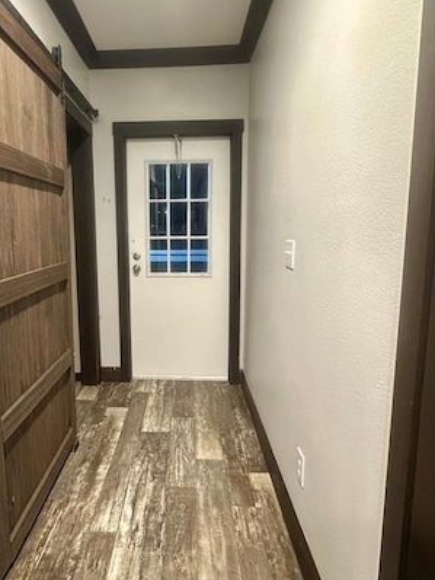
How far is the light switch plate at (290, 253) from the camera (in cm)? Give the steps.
Endpoints: (290, 239), (289, 269)
Real span ≈ 13.1 cm
Span in pixels = sqrt((290 - 289)^2 + (269 - 239)^2) = 30 px
Focal length ≈ 380 px
Distance from the camera = focal length * real span / span in pixels = 380 * 13.1 / 30 = 165.9 cm
